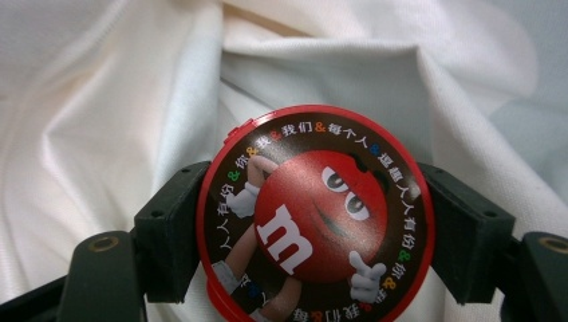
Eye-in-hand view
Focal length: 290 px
Is pixel (263, 145) out past 0.1 meters from the camera? Reply YES or NO. NO
Is pixel (519, 277) out past 0.04 meters from the camera? Reply YES or NO. YES
Is pixel (126, 31) out past 0.23 meters from the camera? Reply YES or NO. NO
Is the round red-lidded candy container at (315, 228) out past 0.2 meters from the camera? Reply YES or NO. NO
Is pixel (311, 22) out past 0.06 meters from the camera? Reply YES or NO. YES
Is pixel (481, 271) out past 0.027 meters from the camera? Reply YES or NO. YES
Is distance camera to pixel (386, 212) smaller than 0.1 meters? Reply YES or NO. YES
